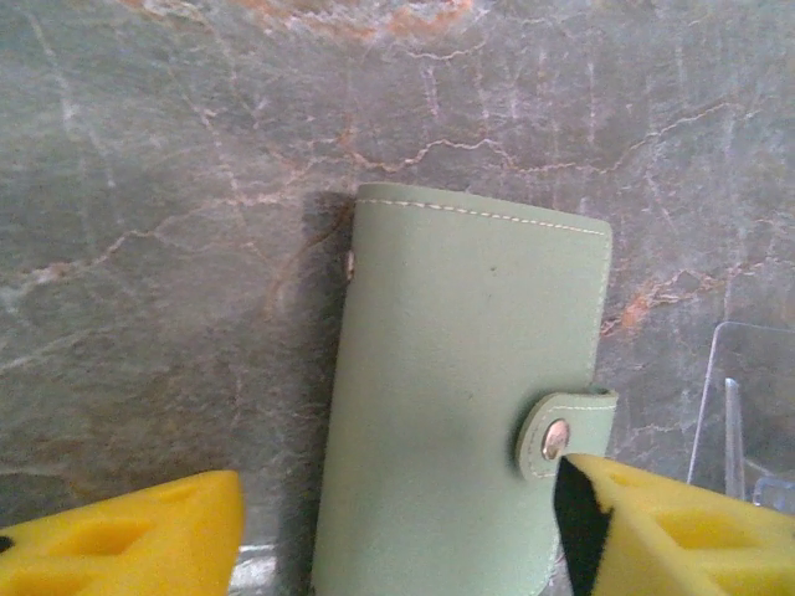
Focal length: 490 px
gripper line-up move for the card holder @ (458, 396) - Right 0.5 in, then up 0.4 in.
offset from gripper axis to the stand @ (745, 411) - Right 6.1 in, then down 2.7 in.
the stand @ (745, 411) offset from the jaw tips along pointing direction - 4.2 in.
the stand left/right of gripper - Right.
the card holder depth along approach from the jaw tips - 0.5 in.
